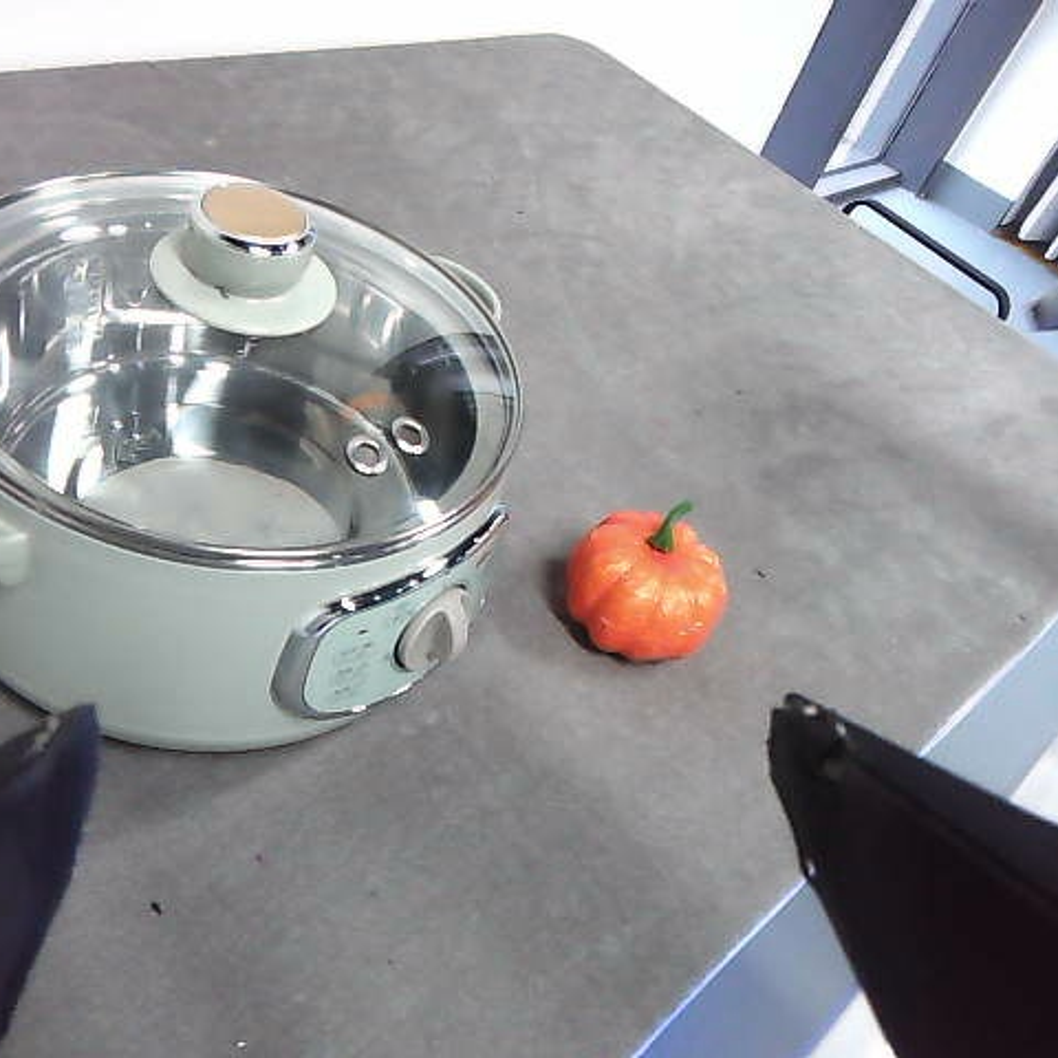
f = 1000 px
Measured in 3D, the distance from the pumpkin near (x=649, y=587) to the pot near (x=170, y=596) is 25.4 centimeters.
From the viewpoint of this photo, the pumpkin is 50.0 centimeters away.
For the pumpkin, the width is 8.3 centimeters.
